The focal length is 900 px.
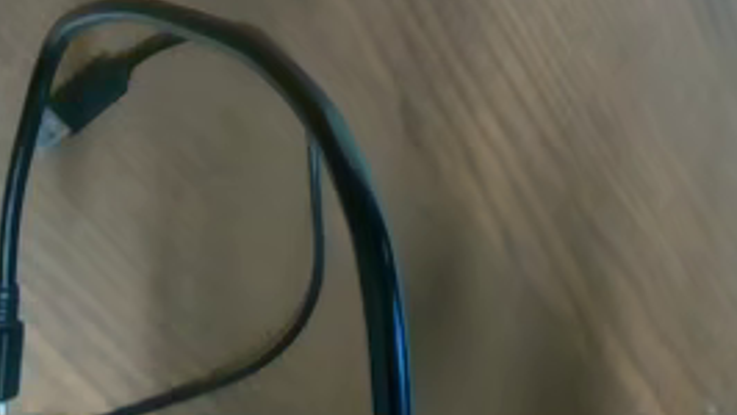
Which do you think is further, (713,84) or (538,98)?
(713,84)

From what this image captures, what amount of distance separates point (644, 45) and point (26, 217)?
336mm

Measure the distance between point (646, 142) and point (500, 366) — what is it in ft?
0.507

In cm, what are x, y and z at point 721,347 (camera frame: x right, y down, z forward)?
(22.9, 9.1, 56.9)

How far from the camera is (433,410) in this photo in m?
0.445

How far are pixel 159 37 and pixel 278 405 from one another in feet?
0.538

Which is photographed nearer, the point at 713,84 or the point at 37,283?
the point at 37,283

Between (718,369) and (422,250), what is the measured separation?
0.258m

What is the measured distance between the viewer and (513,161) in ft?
1.501

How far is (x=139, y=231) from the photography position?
35.7cm

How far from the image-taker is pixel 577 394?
1.644 feet

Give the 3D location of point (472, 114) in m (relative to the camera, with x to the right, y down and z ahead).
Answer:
(0.051, -0.044, 0.440)

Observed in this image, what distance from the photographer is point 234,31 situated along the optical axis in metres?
0.362

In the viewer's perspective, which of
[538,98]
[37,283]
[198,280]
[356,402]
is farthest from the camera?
[538,98]

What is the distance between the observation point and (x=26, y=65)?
1.081ft

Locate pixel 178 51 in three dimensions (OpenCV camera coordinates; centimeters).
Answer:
(-7.3, -6.0, 35.9)

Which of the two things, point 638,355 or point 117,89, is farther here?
point 638,355

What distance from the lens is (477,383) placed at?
46.0 centimetres

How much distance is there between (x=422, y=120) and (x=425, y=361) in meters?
0.117

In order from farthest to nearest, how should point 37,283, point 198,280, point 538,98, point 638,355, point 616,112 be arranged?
point 638,355 → point 616,112 → point 538,98 → point 198,280 → point 37,283

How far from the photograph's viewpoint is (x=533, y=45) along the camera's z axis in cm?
45.7

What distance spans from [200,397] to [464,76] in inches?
7.57

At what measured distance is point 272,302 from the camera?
391 mm
